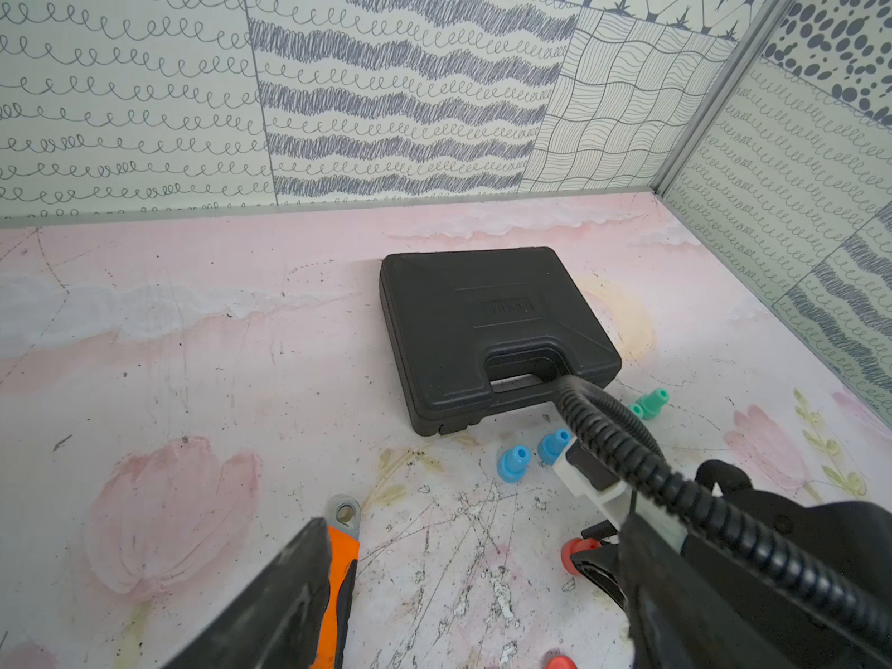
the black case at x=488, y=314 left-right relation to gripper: right
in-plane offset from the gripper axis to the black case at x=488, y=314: 1 centimetre to the right / 8 centimetres down
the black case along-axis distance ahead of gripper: 30 centimetres
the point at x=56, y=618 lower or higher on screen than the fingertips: lower
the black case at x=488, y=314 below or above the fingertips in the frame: above
